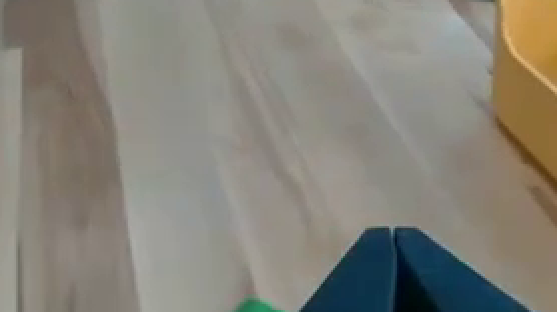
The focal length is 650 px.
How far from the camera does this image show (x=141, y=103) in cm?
34.7

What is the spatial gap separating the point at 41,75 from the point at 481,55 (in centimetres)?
25.4

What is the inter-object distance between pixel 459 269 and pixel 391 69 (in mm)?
296

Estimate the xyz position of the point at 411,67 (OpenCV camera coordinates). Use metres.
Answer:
(0.079, -0.052, 0.374)

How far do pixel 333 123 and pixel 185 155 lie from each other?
0.077m

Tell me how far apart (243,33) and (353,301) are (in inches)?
13.27

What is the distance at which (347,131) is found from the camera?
33.2cm

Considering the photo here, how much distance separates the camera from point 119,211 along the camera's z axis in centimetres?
29.0

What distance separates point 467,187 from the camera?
30.1 centimetres

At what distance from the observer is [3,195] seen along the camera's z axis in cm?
29.7

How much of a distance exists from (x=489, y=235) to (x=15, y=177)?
215mm

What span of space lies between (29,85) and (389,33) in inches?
8.31

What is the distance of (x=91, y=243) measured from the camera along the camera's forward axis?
10.89 inches

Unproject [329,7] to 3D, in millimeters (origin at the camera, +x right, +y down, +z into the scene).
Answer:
(35, -98, 424)

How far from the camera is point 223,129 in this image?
331 mm

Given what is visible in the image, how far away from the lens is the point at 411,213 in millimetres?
289

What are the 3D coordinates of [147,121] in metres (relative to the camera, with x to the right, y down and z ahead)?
(-0.065, -0.018, 0.336)

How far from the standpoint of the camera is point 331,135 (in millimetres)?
329
